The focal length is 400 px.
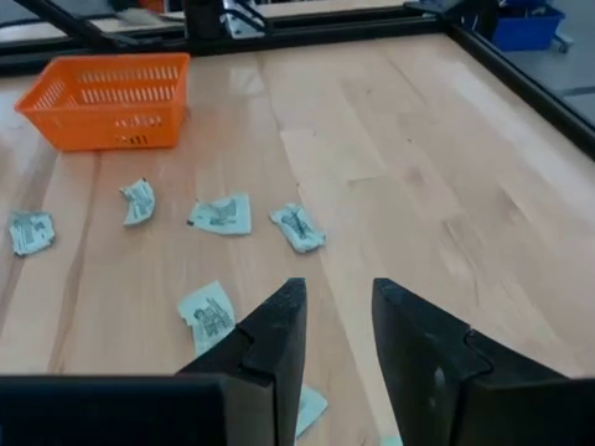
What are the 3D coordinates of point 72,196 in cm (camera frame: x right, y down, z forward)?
(-20.9, -2.5, 37.4)

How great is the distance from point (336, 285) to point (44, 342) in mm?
207

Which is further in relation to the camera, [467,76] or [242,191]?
[467,76]

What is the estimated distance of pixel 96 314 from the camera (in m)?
0.286

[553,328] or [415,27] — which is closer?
[553,328]

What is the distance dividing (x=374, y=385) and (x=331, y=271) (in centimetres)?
9.1

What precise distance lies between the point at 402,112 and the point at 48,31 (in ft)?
1.767

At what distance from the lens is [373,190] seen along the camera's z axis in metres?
0.375

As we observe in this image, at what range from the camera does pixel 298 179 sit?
38.8 cm

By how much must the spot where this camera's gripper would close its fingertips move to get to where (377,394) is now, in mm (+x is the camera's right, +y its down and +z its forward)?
(38, 87, 139)

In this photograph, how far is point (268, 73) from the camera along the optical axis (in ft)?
1.762

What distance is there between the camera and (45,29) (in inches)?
24.25

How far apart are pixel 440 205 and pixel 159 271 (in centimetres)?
24.7

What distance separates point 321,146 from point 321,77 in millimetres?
155

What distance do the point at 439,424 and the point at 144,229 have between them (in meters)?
0.318

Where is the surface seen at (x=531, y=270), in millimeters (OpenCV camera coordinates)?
(182, 37, 311)

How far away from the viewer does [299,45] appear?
594mm

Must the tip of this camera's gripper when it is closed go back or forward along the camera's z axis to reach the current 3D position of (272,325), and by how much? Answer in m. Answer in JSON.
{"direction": "back", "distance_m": 0.033}

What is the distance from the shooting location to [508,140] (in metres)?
0.429

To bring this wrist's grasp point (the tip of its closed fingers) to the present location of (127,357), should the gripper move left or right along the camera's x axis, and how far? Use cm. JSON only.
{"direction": "left", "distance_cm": 12.4}

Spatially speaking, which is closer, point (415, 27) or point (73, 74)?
point (73, 74)

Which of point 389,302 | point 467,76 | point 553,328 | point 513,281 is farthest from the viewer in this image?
point 467,76

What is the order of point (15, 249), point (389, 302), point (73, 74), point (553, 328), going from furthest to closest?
point (73, 74) > point (15, 249) > point (553, 328) > point (389, 302)

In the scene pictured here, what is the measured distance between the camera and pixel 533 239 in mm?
332

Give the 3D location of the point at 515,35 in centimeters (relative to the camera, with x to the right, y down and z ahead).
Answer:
(133.5, -115.3, 245.6)

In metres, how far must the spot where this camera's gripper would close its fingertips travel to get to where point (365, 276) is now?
0.203

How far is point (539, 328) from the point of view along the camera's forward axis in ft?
0.908
